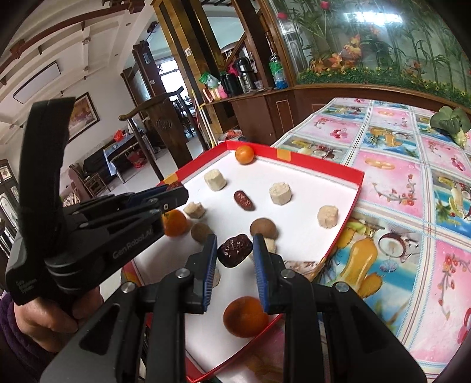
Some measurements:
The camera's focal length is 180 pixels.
Question: longest dimension the darker date
[inches]
Answer: approx. 1.0in

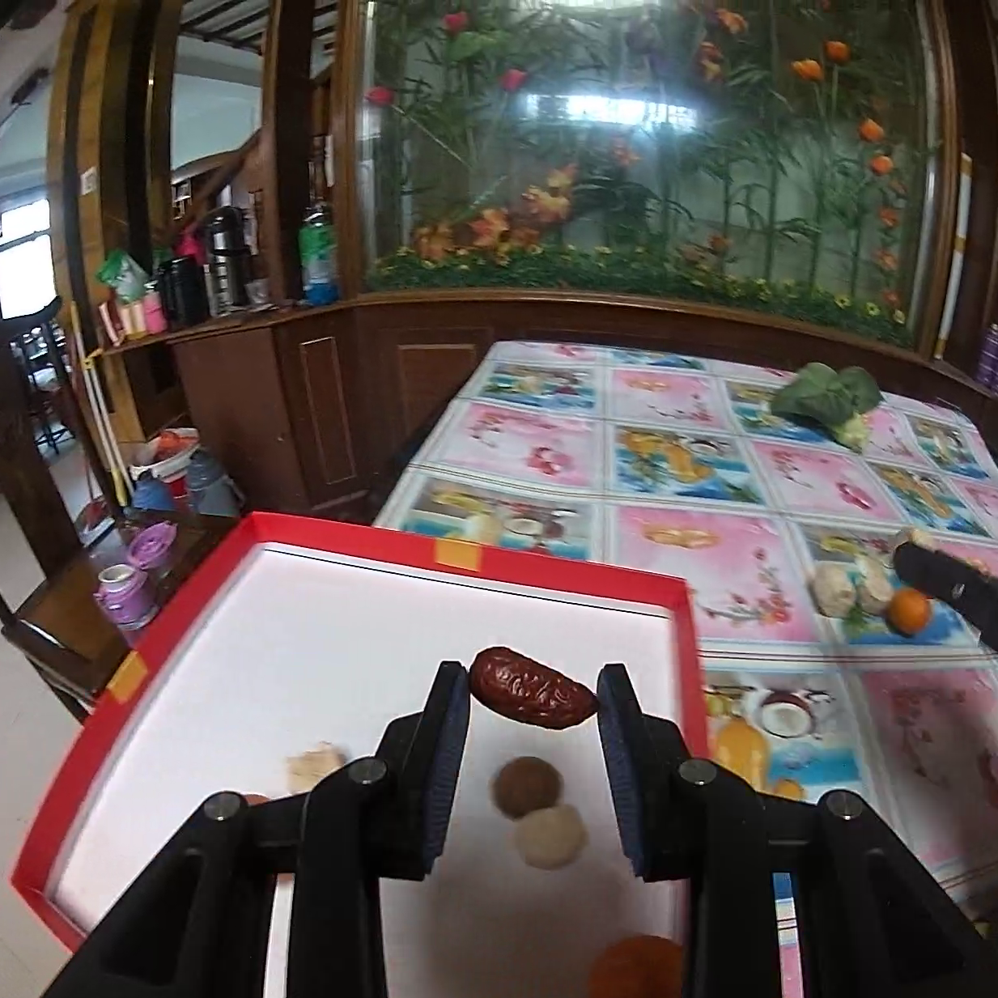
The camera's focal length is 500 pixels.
Question: longest dimension the date
[inches]
Answer: approx. 1.2in

